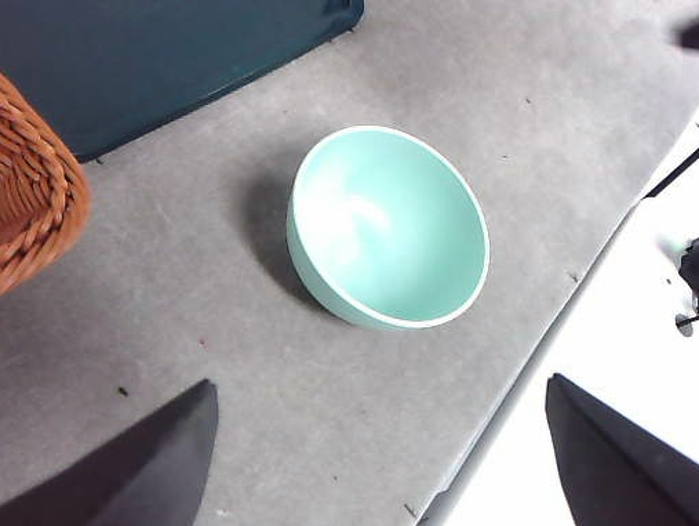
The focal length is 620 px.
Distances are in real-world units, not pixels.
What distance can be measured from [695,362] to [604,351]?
96 mm

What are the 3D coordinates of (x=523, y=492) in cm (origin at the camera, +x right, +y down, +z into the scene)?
(10.3, 13.6, 37.2)

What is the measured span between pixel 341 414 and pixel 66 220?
0.557 ft

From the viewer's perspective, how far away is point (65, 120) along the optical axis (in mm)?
333

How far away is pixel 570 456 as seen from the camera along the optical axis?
0.350ft

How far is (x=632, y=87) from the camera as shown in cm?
60.3

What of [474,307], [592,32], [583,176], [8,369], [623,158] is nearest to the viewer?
[8,369]

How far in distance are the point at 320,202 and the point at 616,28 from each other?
1.455ft

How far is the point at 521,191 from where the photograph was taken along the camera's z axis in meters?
0.474

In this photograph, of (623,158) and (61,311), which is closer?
(61,311)

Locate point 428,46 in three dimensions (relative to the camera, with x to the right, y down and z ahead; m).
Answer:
(0.063, -0.173, 0.492)

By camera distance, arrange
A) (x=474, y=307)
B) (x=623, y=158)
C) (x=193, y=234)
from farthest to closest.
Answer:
(x=623, y=158) → (x=474, y=307) → (x=193, y=234)

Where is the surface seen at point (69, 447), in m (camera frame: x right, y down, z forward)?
(-0.121, 0.080, 0.283)

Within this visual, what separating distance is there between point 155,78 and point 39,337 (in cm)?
16.1

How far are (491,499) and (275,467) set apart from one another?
0.131m

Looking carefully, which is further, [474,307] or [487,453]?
[474,307]

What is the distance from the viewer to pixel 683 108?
63.4 cm

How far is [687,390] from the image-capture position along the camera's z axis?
1.530 ft

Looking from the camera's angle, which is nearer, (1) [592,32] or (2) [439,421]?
(2) [439,421]

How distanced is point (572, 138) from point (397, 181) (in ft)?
0.739

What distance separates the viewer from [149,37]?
0.376 meters

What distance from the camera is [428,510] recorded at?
0.346 meters

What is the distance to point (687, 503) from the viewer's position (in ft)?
0.248
